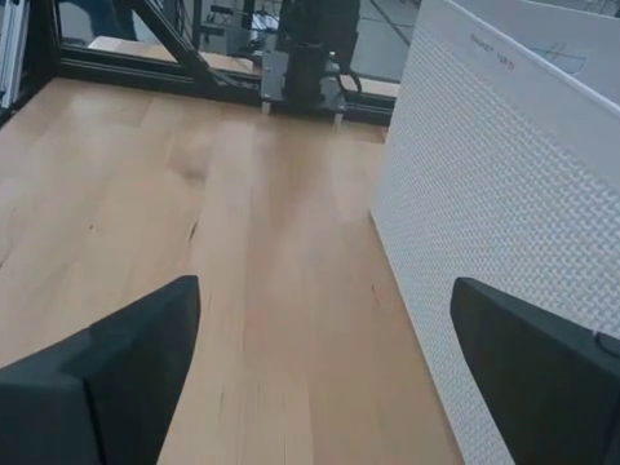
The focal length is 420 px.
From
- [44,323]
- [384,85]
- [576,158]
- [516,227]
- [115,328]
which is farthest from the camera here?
[384,85]

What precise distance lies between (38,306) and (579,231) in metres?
0.33

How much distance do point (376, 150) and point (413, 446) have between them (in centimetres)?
40.0

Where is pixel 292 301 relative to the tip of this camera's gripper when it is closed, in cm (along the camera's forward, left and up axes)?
(23.6, 1.9, -3.8)

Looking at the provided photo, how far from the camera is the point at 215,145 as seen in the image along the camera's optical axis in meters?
0.51

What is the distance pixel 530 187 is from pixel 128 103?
0.50m

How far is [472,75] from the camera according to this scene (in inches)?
10.48

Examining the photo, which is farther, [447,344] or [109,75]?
[109,75]

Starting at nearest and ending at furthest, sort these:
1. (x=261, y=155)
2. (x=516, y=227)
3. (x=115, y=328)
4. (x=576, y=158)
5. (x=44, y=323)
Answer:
(x=115, y=328)
(x=576, y=158)
(x=516, y=227)
(x=44, y=323)
(x=261, y=155)

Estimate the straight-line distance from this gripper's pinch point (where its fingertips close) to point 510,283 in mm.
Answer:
159

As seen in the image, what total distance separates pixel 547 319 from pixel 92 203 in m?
0.39

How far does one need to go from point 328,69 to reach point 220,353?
44.9 cm

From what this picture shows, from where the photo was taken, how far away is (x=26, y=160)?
1.340 ft

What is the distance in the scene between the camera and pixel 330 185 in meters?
0.49

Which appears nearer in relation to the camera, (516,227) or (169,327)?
(169,327)

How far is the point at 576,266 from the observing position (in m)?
0.19

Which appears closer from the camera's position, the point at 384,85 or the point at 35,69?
the point at 35,69

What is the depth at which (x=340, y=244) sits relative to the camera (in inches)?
16.28

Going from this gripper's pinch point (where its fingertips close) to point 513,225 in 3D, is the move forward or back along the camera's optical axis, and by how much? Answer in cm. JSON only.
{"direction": "forward", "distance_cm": 11.8}

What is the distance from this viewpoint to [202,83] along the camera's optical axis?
0.59 metres

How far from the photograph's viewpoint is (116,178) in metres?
0.42

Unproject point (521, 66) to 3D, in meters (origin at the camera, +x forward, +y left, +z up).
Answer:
(0.219, -0.108, 0.085)

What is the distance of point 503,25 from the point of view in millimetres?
366

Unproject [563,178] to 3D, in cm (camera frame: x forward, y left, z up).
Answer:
(19.3, -11.4, 2.4)

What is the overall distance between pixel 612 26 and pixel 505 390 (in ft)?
1.40

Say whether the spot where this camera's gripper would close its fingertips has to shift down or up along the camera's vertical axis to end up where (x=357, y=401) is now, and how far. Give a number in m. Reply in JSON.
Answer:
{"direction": "down", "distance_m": 0.098}

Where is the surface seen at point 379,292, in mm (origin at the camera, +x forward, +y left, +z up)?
(375, -61, -53)
